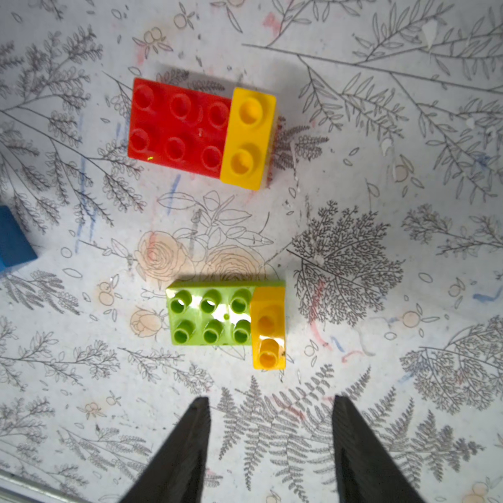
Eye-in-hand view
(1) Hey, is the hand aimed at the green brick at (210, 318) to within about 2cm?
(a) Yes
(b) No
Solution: (b) No
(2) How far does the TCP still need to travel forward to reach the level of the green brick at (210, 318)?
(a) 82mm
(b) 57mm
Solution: (b) 57mm
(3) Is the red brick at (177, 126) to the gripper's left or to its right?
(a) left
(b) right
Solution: (a) left
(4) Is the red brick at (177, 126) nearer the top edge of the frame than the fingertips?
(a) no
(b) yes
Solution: (b) yes
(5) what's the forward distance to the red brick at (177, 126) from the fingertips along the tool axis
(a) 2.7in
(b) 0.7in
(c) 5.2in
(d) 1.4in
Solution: (a) 2.7in
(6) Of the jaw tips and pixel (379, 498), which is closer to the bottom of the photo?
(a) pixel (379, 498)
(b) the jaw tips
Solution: (a) pixel (379, 498)
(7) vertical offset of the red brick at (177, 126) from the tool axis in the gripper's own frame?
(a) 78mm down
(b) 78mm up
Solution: (b) 78mm up
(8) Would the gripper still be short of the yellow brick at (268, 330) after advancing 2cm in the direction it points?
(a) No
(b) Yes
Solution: (b) Yes
